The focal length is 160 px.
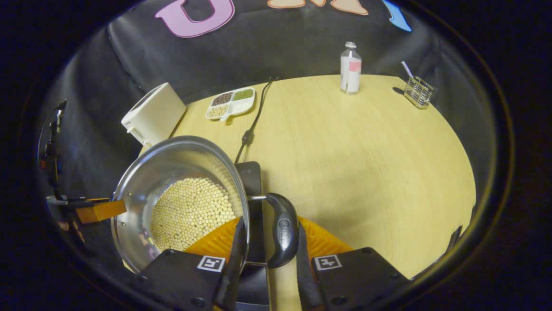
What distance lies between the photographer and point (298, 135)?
351mm

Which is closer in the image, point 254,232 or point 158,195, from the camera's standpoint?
point 254,232

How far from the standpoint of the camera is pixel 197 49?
0.38 m

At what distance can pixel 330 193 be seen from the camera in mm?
254

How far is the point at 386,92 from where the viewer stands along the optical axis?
0.40 m

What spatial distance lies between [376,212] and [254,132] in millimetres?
341

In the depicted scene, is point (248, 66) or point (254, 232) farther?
point (248, 66)

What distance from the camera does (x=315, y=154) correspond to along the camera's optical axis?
0.31 m

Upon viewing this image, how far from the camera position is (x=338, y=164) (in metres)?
0.29

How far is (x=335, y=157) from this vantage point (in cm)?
29.7

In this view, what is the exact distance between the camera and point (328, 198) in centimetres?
24.9

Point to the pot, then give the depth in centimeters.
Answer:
[174, 177], 23.6 centimeters

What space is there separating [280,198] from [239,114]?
0.38 metres

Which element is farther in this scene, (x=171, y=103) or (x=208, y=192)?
(x=171, y=103)

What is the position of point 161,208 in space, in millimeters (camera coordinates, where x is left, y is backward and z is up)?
(206, -205, -109)

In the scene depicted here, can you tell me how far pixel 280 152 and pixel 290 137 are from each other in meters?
0.05

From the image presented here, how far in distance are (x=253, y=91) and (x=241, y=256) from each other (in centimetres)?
51.7

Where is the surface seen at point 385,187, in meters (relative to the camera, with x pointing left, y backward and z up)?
(-0.211, -0.232, -0.068)
